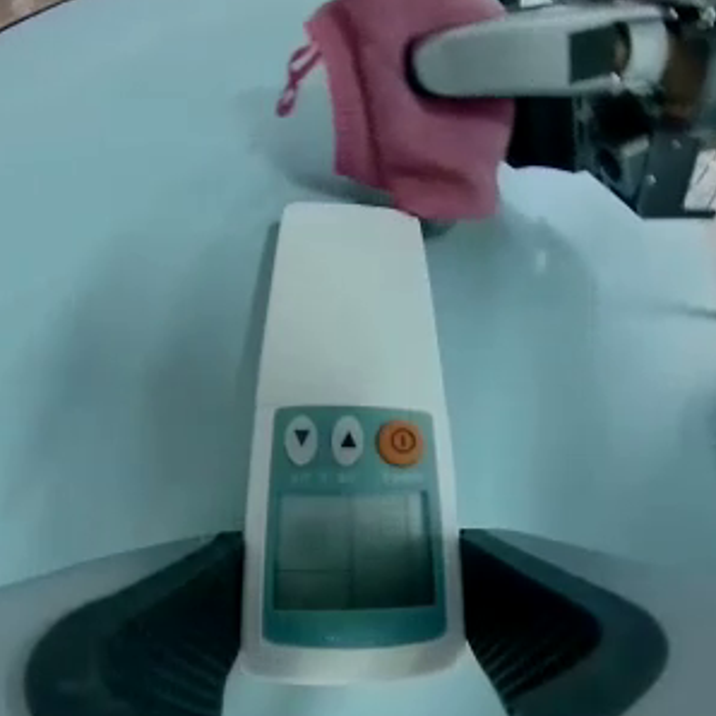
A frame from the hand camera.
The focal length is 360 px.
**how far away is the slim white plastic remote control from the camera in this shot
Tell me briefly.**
3.6in or so.

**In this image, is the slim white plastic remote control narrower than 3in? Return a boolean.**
True

